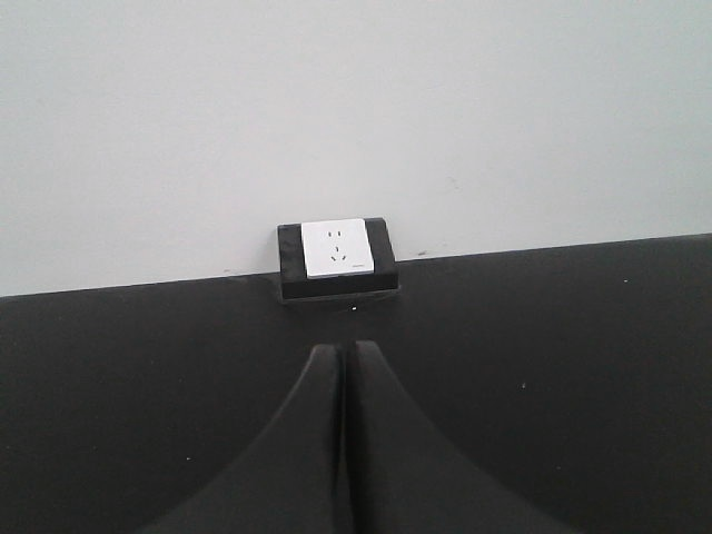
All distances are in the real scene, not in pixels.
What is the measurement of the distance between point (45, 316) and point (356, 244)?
1.256ft

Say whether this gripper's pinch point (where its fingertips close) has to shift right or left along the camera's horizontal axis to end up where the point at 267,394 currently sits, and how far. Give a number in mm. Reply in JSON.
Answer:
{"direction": "left", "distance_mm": 69}

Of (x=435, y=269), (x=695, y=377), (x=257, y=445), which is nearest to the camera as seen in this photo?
(x=257, y=445)

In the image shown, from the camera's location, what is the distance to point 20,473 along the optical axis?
409 millimetres

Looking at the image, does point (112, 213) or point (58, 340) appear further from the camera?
point (112, 213)

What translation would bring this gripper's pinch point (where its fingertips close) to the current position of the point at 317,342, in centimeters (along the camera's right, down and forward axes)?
(-2.8, 7.6, 45.5)

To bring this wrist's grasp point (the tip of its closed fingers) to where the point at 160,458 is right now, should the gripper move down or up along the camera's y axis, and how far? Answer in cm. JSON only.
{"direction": "down", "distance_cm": 13.8}

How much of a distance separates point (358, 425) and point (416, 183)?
65.8cm

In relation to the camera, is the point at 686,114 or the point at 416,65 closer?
the point at 416,65

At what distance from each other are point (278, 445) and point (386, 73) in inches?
25.43

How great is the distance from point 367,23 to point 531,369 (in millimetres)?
430

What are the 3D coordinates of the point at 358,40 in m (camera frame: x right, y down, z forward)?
(0.018, -0.242, 0.654)

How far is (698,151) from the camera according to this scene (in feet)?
2.580

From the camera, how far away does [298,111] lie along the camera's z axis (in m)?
0.675

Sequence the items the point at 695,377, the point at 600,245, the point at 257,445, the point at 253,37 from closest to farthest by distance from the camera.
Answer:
1. the point at 257,445
2. the point at 695,377
3. the point at 253,37
4. the point at 600,245

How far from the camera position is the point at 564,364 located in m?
0.523

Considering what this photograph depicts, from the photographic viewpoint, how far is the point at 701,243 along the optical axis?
0.797m

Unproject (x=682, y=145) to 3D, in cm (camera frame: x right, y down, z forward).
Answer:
(48.3, -13.8, 77.8)

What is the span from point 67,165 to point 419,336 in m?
0.461

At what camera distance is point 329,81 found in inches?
26.24

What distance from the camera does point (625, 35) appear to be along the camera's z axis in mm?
702

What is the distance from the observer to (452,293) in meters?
0.672

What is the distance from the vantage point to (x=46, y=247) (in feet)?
2.249

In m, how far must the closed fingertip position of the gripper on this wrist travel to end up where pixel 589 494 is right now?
0.338

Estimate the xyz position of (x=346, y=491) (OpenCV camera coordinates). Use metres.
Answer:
(0.002, 0.176, 0.385)

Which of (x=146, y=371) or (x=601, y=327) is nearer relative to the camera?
(x=146, y=371)

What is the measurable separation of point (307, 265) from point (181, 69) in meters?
0.274
